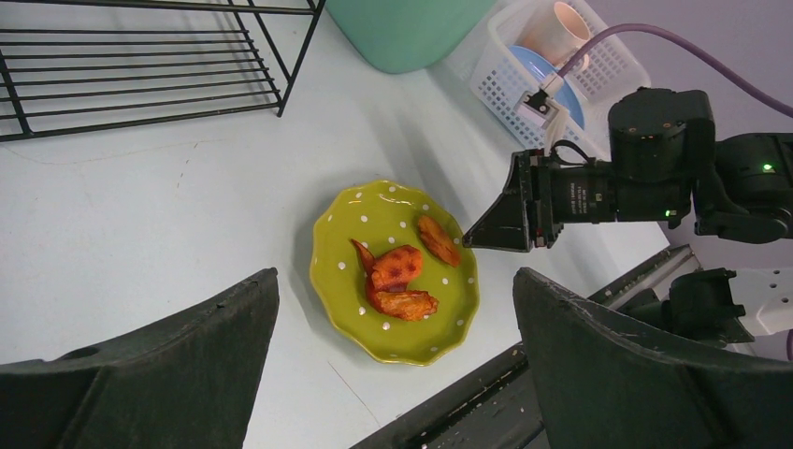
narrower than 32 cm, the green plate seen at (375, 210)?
yes
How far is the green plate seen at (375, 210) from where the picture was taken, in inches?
17.4 in
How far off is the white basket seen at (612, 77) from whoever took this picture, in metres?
0.762 m
